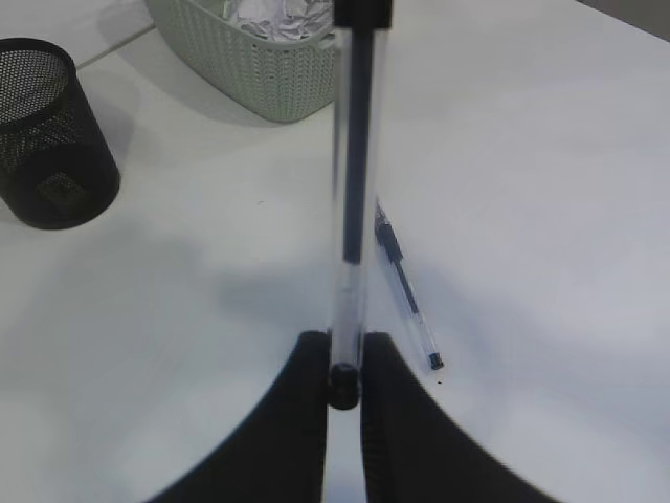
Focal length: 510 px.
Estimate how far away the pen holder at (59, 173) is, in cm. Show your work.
Actual size: about 12.3 cm
Edge pixels: (60, 48), (60, 227)
Size in the image = 227 - 48 = 179 px
Depth = focal length * actual size / size in the image = 510 * 12.3 / 179 = 35.0 cm
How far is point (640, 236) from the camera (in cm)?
40.8
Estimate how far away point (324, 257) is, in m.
0.379
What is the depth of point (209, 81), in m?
0.465
